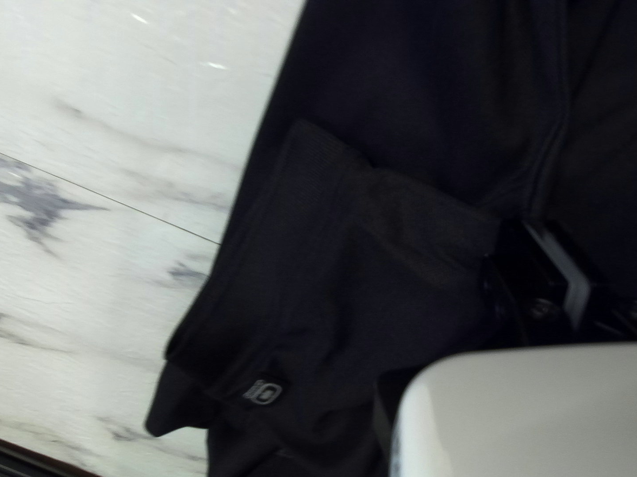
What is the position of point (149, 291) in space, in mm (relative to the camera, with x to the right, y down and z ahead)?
(-97, 31, 275)

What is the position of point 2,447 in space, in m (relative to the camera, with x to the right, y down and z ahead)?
(-0.262, 0.174, 0.401)

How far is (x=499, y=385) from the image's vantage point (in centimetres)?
7.0

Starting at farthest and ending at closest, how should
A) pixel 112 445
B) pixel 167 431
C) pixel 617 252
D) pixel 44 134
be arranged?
pixel 112 445 > pixel 167 431 > pixel 44 134 > pixel 617 252

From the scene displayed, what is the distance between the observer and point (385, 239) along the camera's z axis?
0.659ft

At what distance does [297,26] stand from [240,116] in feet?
0.154

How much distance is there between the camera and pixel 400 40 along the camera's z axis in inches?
6.86

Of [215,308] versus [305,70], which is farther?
[215,308]

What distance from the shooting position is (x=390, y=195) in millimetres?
194

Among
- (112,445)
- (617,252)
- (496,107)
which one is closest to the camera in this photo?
(496,107)

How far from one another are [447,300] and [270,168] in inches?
3.83

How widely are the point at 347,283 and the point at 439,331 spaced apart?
0.046m

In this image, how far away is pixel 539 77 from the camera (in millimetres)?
166

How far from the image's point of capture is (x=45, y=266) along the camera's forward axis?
0.927 ft

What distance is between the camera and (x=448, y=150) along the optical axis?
0.183 metres

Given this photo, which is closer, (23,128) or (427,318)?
(427,318)

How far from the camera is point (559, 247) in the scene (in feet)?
0.414

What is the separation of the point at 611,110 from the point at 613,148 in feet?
0.049

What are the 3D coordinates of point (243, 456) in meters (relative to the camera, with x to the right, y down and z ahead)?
(-0.044, 0.127, 0.275)

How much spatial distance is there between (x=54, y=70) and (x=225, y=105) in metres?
0.080

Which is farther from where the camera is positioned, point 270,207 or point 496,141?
point 270,207

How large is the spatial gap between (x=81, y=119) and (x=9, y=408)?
268 millimetres

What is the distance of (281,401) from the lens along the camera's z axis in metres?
0.248
